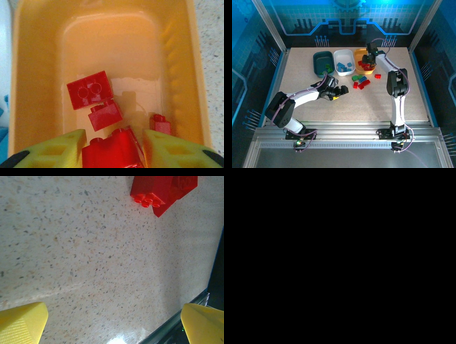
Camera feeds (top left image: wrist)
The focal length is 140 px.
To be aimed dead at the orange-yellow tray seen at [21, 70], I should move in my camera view up.
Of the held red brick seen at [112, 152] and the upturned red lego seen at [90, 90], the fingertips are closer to the held red brick.
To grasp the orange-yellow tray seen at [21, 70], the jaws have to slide left.
